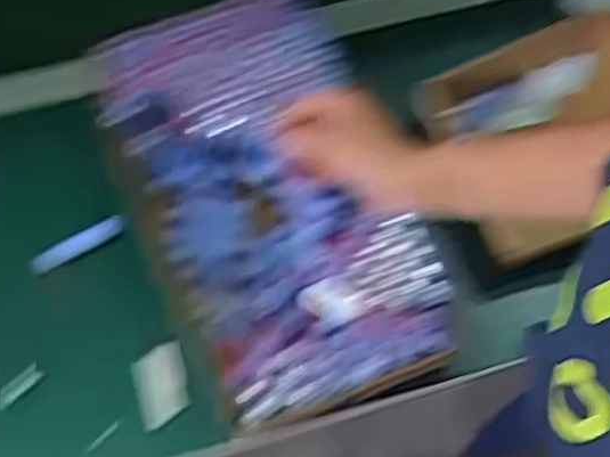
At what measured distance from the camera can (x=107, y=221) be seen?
0.857m

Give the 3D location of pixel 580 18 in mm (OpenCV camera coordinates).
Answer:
(285, -217, 896)

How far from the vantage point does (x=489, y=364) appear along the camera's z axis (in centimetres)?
84.5

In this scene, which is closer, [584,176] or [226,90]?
[584,176]

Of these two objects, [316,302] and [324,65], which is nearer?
[316,302]

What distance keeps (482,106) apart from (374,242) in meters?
0.226

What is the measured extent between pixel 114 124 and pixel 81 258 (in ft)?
0.443

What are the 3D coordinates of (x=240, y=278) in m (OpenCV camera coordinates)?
(-0.063, 0.049, 0.851)

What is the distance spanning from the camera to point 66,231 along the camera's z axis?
2.910ft

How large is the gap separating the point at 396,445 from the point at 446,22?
2.766 ft

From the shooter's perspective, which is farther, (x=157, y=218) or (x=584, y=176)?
(x=157, y=218)

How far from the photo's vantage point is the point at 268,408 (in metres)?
0.745

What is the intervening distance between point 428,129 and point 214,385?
1.172 ft

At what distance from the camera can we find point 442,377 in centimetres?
83.5

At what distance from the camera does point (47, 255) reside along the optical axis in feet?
2.824

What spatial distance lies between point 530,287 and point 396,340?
0.615 feet

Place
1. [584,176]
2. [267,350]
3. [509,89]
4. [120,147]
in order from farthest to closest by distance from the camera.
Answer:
[509,89], [120,147], [267,350], [584,176]

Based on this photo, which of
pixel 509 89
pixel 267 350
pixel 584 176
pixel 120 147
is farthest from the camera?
pixel 509 89

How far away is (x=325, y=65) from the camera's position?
914 millimetres

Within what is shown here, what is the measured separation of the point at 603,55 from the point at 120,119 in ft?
1.650

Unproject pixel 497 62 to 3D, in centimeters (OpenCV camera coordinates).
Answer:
(20.3, -17.6, 91.8)

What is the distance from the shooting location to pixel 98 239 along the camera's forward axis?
0.863m

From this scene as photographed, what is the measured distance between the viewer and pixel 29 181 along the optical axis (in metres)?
0.864
